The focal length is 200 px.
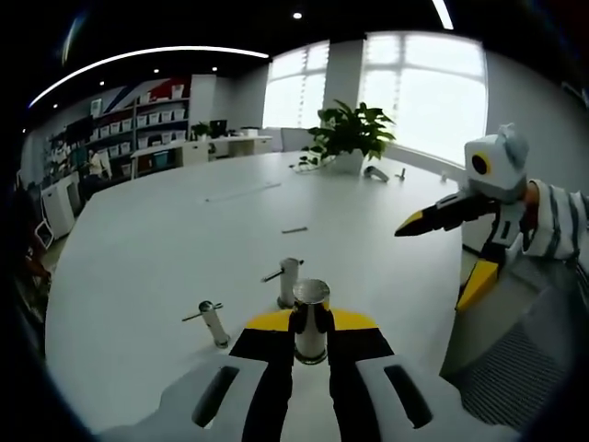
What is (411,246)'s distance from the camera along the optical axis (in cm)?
36.7

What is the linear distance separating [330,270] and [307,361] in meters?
0.172

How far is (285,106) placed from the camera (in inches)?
132.54

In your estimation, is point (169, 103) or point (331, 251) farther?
point (169, 103)

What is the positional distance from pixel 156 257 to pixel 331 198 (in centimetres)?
47.0

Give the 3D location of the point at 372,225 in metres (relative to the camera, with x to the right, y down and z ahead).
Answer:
(0.148, -0.001, 0.434)

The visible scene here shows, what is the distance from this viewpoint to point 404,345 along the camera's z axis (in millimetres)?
173

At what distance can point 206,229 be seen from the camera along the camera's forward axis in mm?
350

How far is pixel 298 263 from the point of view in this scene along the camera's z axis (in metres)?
0.198

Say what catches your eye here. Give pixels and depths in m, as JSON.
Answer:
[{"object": "loose cotter", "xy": [295, 228], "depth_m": 0.388}]

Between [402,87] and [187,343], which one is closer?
[187,343]

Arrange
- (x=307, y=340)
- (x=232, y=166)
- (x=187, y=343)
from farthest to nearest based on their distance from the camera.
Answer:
1. (x=232, y=166)
2. (x=187, y=343)
3. (x=307, y=340)

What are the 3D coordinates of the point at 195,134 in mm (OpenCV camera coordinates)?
(-1872, -1513, 2611)

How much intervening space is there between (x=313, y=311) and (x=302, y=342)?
35 mm

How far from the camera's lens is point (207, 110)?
13.320ft

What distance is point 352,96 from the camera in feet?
7.547

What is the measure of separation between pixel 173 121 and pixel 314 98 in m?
3.419

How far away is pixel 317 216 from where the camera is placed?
0.444 m
